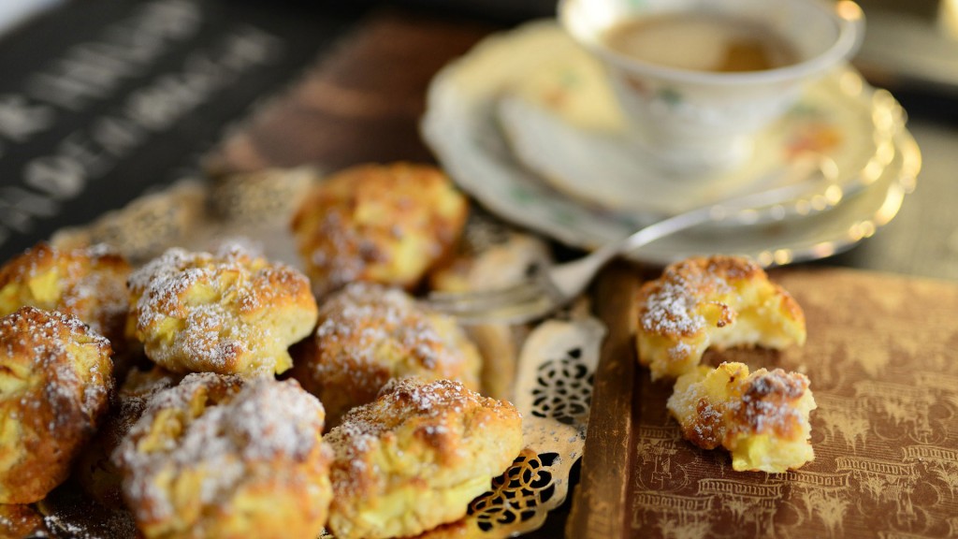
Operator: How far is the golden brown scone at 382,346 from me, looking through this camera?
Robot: about 35.5 cm
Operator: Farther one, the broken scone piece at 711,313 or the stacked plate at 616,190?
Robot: the stacked plate
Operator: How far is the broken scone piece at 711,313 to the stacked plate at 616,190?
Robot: about 11.0 cm
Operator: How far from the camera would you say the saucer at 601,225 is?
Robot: about 43.2 cm
